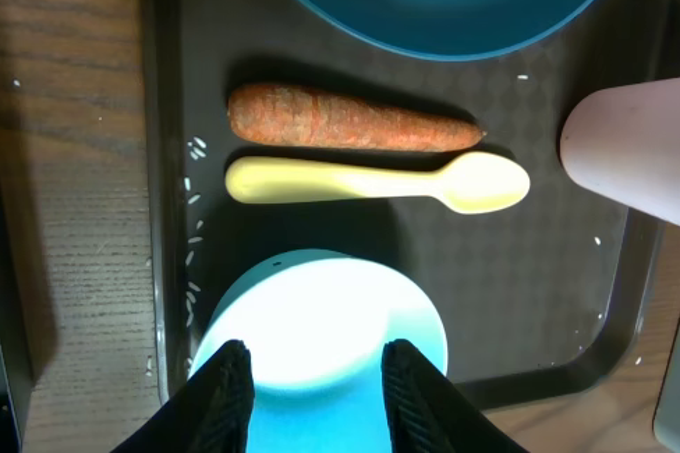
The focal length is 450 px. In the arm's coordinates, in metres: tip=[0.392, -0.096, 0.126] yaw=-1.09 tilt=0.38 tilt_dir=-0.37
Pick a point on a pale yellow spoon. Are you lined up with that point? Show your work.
Pale yellow spoon: pixel (481, 183)
Where the gripper would land: (232, 218)
Error right in the image ≈ 0.130 m
Error up in the image ≈ 0.014 m
Image right, in the arm's axes = (cos(yaw), sin(yaw)) = (cos(-1.09), sin(-1.09)) = (0.462, -0.887)
Image up, in the arm's axes = (-sin(yaw), cos(yaw)) = (0.887, 0.462)
Move = error right × image right + error up × image up = 0.130 × (0.462, -0.887) + 0.014 × (0.887, 0.462) = (0.072, -0.109) m
New position = tip + move = (0.392, -0.096) + (0.072, -0.109) = (0.464, -0.205) m
Length of the move = √(0.072² + (-0.109)²) = 0.131 m
Lined up (within 0.02 m)? 0.131 ≥ 0.02, so no
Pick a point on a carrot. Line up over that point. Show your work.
Carrot: pixel (283, 116)
Where the gripper would land: (232, 218)
Error right in the image ≈ 0.019 m
Error up in the image ≈ 0.049 m
Image right, in the arm's axes = (cos(yaw), sin(yaw)) = (cos(-1.09), sin(-1.09)) = (0.462, -0.887)
Image up, in the arm's axes = (-sin(yaw), cos(yaw)) = (0.887, 0.462)
Move = error right × image right + error up × image up = 0.019 × (0.462, -0.887) + 0.049 × (0.887, 0.462) = (0.052, 0.006) m
New position = tip + move = (0.392, -0.096) + (0.052, 0.006) = (0.444, -0.090) m
Length of the move = √(0.052² + 0.006²) = 0.052 m
Lined up before moving (within 0.02 m)? 0.052 ≥ 0.02, so no
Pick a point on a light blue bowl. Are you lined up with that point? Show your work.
Light blue bowl: pixel (446, 6)
Where the gripper would land: (232, 218)
Error right in the image ≈ 0.098 m
Error up in the image ≈ 0.099 m
Image right, in the arm's axes = (cos(yaw), sin(yaw)) = (cos(-1.09), sin(-1.09)) = (0.462, -0.887)
Image up, in the arm's axes = (-sin(yaw), cos(yaw)) = (0.887, 0.462)
Move = error right × image right + error up × image up = 0.098 × (0.462, -0.887) + 0.099 × (0.887, 0.462) = (0.133, -0.041) m
New position = tip + move = (0.392, -0.096) + (0.133, -0.041) = (0.525, -0.137) m
Length of the move = √(0.133² + (-0.041)²) = 0.139 m
Lined up (within 0.02 m)? 0.139 ≥ 0.02, so no
